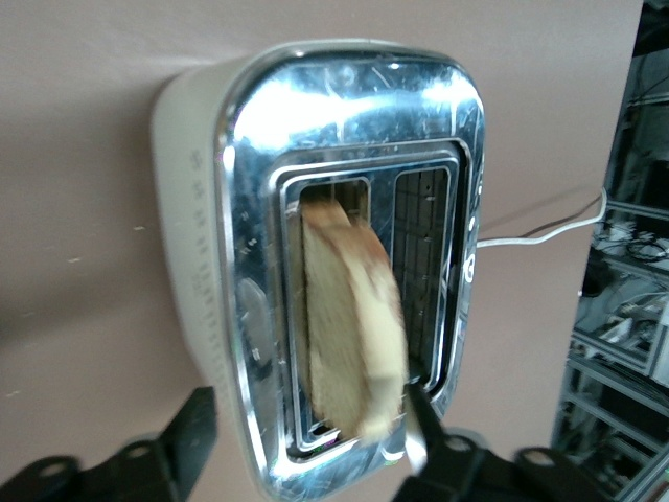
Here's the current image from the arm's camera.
Looking at the image, how far left or right of the fingertips is the darker crust at pixel (349, 324)? A rough figure will do.
=> The left-right offset of the darker crust at pixel (349, 324) with respect to the end effector is 16 mm to the right.
How far forward along the approach axis does the darker crust at pixel (349, 324) sit relative to the gripper's fingertips? A rough figure will do.
=> The fingertips would draw level with the darker crust at pixel (349, 324) after a forward move of 6 mm.
From the hand camera, give the darker crust at pixel (349, 324)'s vertical offset from the gripper centerline. A rough figure will do.
=> Measured in the wrist cam image, the darker crust at pixel (349, 324)'s vertical distance from the end effector's aim line is 30 mm up.
